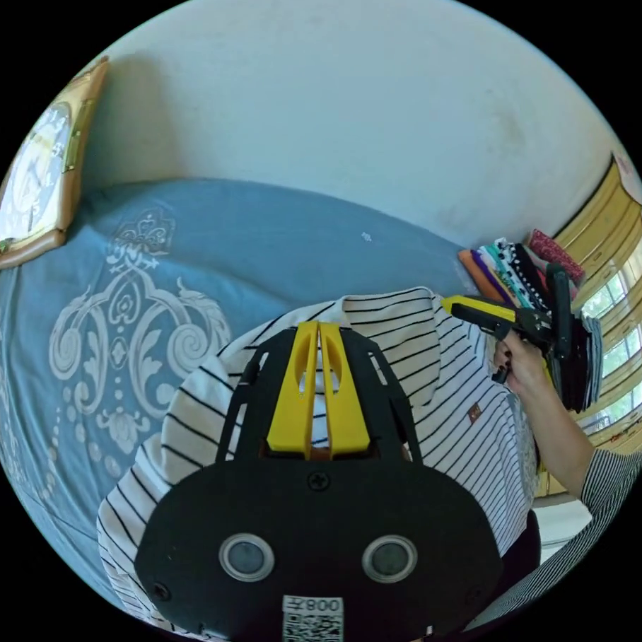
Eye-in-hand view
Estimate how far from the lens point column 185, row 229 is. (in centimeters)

30.3 cm.

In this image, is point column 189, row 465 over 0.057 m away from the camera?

Yes.

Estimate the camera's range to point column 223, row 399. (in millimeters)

194 mm.

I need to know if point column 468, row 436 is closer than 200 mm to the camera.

No.

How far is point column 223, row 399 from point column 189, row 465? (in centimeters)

8.3 cm.

